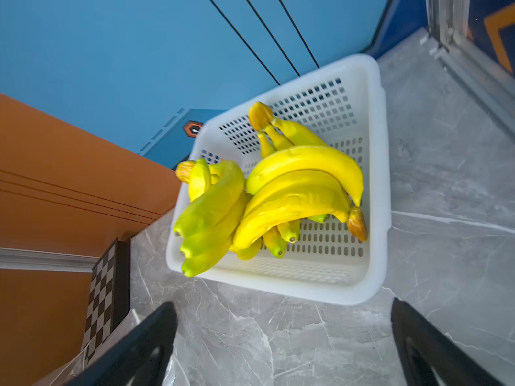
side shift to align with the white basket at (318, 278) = Right by 3.5 cm.
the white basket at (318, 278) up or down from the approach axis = Down.
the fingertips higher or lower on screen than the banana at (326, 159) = Lower.
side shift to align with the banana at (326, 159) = Right by 5.0 cm.
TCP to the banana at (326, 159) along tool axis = 19.2 cm.
